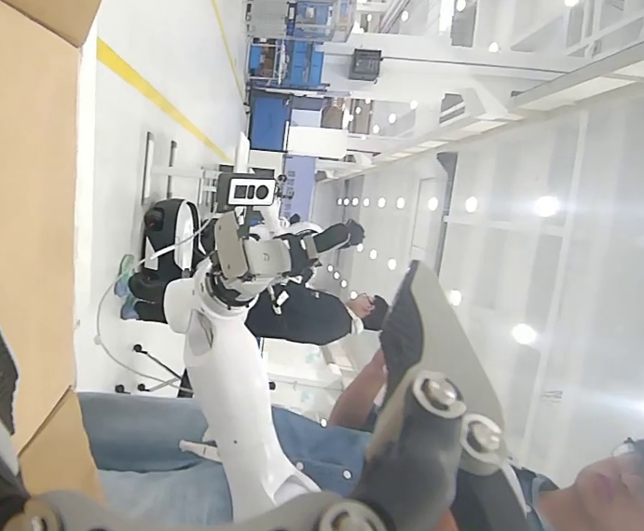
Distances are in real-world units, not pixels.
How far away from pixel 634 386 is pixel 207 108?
16.420 feet

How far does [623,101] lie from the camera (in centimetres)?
507.9

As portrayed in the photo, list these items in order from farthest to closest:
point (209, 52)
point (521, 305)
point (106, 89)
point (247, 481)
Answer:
point (521, 305), point (209, 52), point (106, 89), point (247, 481)

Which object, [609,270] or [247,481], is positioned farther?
[609,270]

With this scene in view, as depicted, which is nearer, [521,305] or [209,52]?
[209,52]

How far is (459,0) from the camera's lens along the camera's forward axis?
6.60 metres

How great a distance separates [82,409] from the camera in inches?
35.14

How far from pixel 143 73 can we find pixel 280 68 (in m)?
4.56

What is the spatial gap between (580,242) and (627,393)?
1.53 m

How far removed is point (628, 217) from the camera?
195.21 inches

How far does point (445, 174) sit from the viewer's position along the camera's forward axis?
7620mm

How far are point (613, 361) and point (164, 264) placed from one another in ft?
14.56

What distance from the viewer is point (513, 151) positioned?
20.917 ft

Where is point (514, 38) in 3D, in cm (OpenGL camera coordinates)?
(242.2, 286.9, -617.0)

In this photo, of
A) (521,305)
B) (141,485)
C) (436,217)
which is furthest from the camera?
(436,217)

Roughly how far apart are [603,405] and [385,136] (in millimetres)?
4676

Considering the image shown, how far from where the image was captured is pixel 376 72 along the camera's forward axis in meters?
6.49

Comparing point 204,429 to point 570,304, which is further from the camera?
point 570,304

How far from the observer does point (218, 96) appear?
5460 millimetres

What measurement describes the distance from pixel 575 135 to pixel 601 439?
3.15m

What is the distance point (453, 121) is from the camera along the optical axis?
6592 millimetres

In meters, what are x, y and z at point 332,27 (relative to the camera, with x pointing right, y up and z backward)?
(0.182, 3.440, -6.503)

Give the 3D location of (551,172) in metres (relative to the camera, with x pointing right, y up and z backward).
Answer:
(2.587, 1.073, -5.820)
